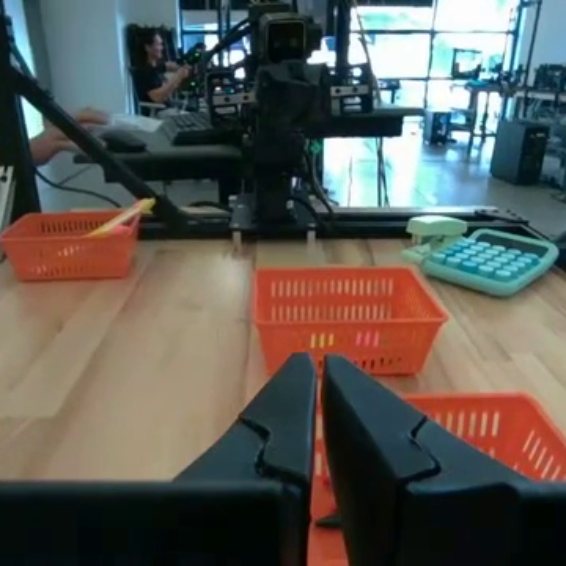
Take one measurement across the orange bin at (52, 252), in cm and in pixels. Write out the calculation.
Physical size ≈ 14.7 cm
Opposite edges: (4, 249), (136, 243)
Apparent size = sqrt((136 - 4)^2 + (249 - 243)^2) = 132 px
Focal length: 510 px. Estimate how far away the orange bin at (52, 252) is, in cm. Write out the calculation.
Distance = focal length * physical size / apparent size = 510 * 14.7 / 132 = 56.8 cm
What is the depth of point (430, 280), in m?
0.603
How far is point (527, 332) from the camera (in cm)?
49.0
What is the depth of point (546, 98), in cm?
386.1
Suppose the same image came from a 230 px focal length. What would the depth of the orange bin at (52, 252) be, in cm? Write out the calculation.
Distance = focal length * physical size / apparent size = 230 * 14.7 / 132 = 25.6 cm
